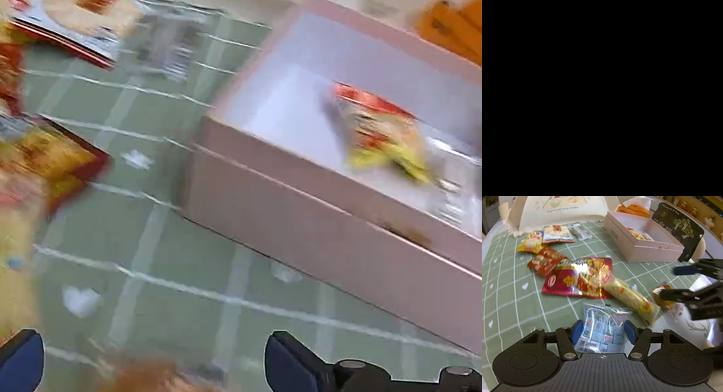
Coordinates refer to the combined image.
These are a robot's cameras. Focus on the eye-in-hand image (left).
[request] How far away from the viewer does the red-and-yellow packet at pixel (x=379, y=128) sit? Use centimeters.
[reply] Around 33.1 cm.
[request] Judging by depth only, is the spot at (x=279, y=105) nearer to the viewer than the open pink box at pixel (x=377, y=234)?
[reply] No.
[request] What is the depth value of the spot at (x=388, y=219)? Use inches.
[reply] Around 8.5 in.
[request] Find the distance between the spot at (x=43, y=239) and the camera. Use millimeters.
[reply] Around 235 mm.
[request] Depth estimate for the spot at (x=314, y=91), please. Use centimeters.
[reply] Around 37.8 cm.
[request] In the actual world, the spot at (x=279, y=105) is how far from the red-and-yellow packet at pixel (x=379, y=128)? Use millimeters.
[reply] Around 75 mm.
